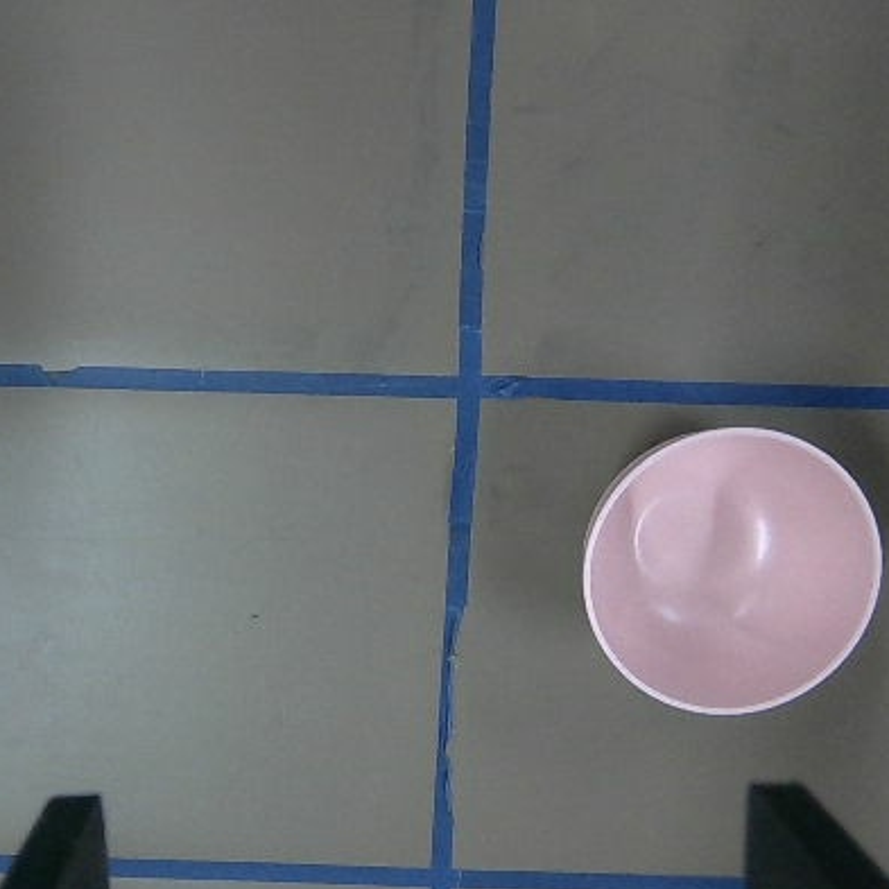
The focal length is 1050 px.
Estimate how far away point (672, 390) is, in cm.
46.2
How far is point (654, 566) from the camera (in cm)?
47.5
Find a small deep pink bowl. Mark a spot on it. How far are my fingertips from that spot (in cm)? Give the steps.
Where the fingertips would meet: pixel (420, 813), depth ≈ 16.0 cm
Small deep pink bowl: pixel (734, 566), depth ≈ 47.2 cm
Forward = object depth − fingertip depth = 47.2 − 16.0 = 31.2 cm
Right of the fingertips ≈ 16.5 cm
Down from the fingertips ≈ 0.1 cm
Distance = √(forward² + right² + down²) = √(31.2² + 16.5² + 0.1²) = 35.3 cm
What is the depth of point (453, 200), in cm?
44.7
